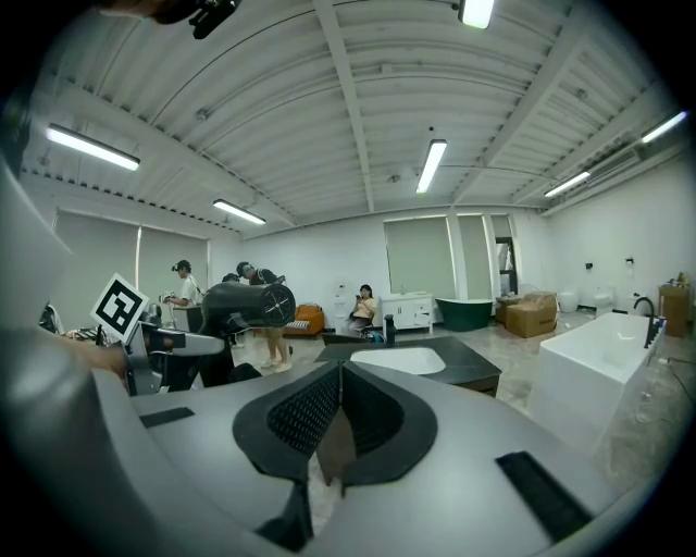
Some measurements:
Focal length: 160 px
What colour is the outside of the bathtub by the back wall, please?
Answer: Dark green
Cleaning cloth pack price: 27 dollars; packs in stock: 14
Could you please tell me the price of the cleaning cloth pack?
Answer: The cleaning cloth pack costs 27 dollars.
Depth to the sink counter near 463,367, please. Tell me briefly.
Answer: 0.54m or so.
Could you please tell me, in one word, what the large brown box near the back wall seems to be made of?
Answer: Cardboard
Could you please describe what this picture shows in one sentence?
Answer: A fisheye view over a gripper shows a bright room with bathtubs, a dark counter with a white basin, boxes, and a few people in the background.
